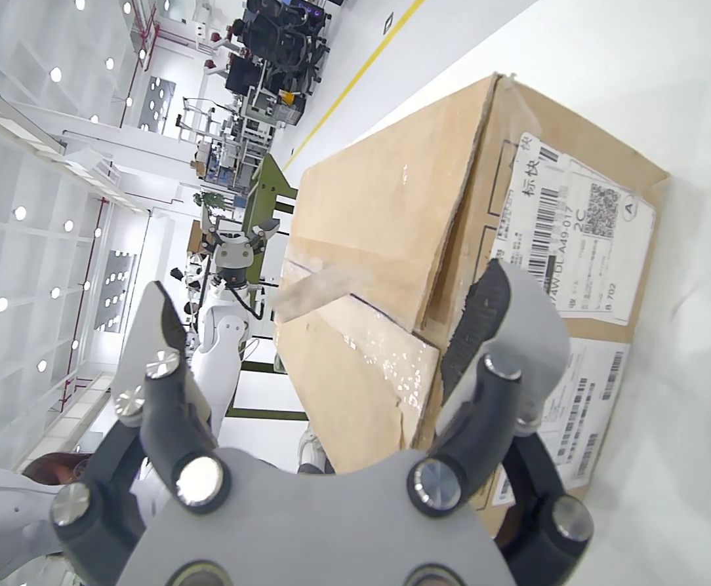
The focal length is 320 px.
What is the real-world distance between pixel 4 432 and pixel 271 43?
6.794 meters

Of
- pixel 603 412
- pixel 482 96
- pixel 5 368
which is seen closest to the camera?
pixel 482 96

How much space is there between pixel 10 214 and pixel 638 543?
21.376 feet

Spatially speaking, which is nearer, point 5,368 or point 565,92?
point 565,92

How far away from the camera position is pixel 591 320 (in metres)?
0.186

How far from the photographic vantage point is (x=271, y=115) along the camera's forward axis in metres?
4.297

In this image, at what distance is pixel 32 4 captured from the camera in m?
2.988

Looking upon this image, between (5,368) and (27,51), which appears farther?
(5,368)

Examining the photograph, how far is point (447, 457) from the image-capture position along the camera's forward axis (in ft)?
0.219

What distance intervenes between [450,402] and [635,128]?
25.8cm

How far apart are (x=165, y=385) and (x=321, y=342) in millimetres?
197

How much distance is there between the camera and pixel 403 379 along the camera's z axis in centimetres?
16.2

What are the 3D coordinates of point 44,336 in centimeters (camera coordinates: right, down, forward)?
(-549.8, 80.8, 492.6)

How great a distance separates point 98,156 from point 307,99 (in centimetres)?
374.3

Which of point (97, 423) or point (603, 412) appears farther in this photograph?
point (97, 423)

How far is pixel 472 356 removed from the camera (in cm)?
8.7

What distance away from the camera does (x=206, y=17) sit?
4.802m

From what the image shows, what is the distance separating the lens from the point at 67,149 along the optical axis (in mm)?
4342

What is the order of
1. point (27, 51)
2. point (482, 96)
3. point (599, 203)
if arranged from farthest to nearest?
point (27, 51)
point (599, 203)
point (482, 96)

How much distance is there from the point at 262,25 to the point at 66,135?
370.6cm

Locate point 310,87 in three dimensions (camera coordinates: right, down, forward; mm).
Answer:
(-623, -2790, 3944)

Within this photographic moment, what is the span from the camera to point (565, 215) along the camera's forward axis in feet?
0.521

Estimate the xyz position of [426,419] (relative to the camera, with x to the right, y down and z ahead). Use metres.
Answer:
(0.031, 0.058, 0.149)
